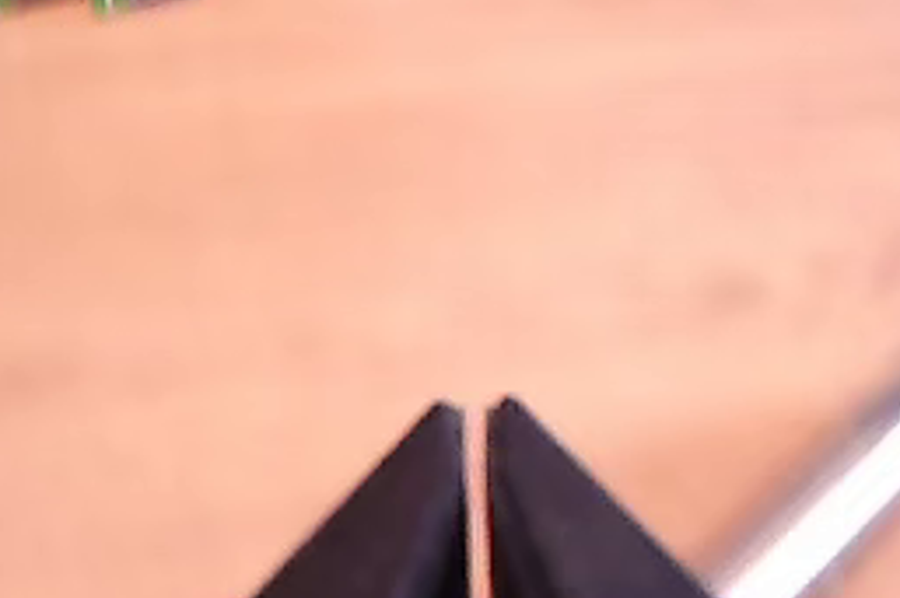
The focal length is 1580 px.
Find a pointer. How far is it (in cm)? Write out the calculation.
Pixel: (845, 494)
Edges: (817, 463), (881, 527)
Span in the image = √((881 − 817)² + (527 − 463)²) = 91 px
Physical span ≈ 1.6 cm
Distance = focal length × physical span / span in the image = 1580 × 1.6 / 91 = 27.8 cm
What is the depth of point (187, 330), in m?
0.348
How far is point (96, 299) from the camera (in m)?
0.359
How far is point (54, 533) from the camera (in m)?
0.306
